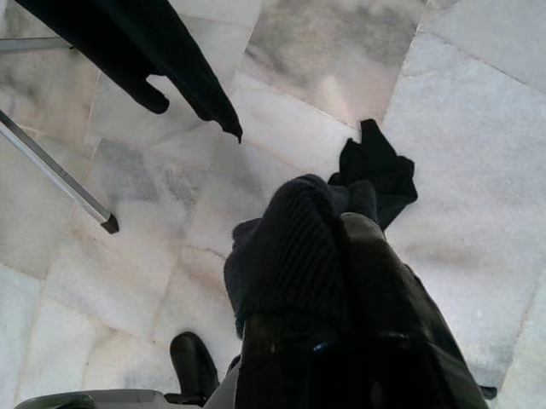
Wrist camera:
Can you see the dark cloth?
yep
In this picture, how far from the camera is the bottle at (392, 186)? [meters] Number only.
not found
